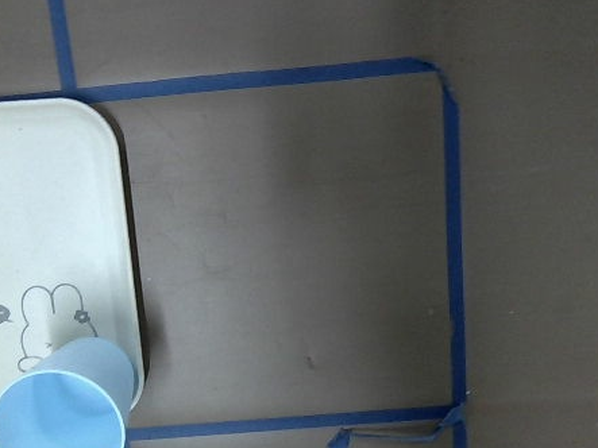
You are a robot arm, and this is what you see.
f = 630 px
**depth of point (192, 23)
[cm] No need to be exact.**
The camera sees point (192, 23) at a depth of 39cm.

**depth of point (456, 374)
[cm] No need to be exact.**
The camera sees point (456, 374) at a depth of 44cm.

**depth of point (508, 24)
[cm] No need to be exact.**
The camera sees point (508, 24) at a depth of 40cm.

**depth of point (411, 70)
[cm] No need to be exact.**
The camera sees point (411, 70) at a depth of 40cm.

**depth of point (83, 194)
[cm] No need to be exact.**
The camera sees point (83, 194) at a depth of 40cm.

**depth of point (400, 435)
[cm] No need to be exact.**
The camera sees point (400, 435) at a depth of 45cm.

